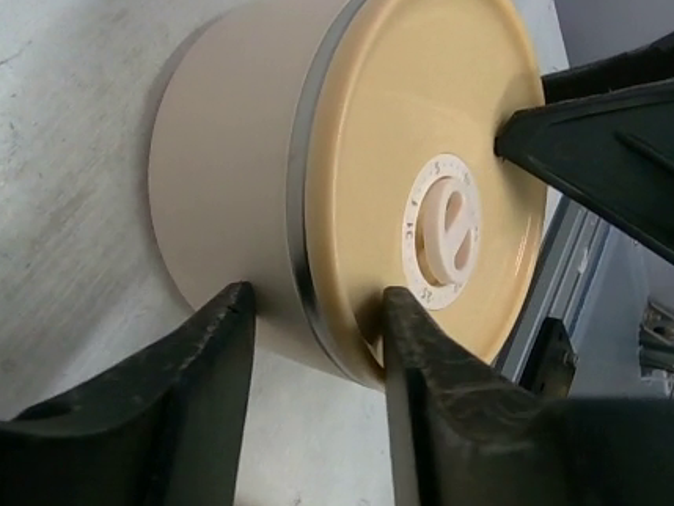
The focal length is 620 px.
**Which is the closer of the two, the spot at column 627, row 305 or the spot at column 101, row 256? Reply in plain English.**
That would be the spot at column 101, row 256.

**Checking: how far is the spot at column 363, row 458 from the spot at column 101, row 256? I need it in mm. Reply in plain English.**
Close to 161 mm.

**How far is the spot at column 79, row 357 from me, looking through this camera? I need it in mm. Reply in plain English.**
That's 163 mm.

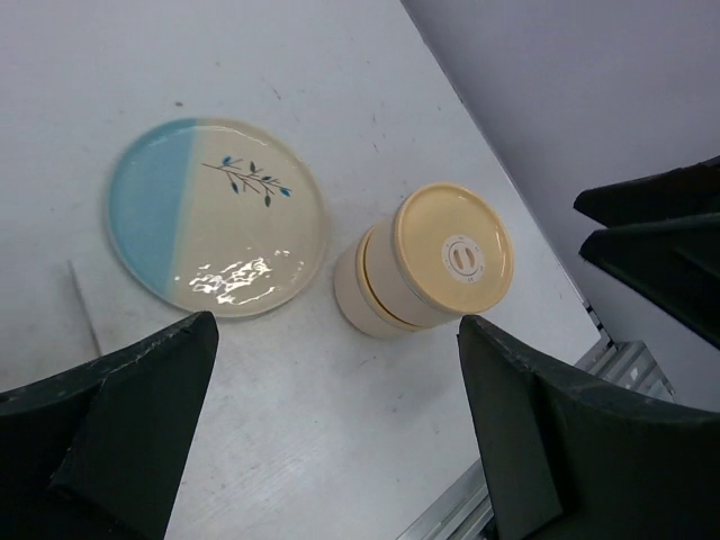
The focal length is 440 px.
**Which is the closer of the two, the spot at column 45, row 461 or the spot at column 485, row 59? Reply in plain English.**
That would be the spot at column 45, row 461.

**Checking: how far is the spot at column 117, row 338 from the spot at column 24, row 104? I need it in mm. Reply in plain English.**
Close to 225 mm.

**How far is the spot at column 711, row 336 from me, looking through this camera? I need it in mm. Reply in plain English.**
That's 181 mm.

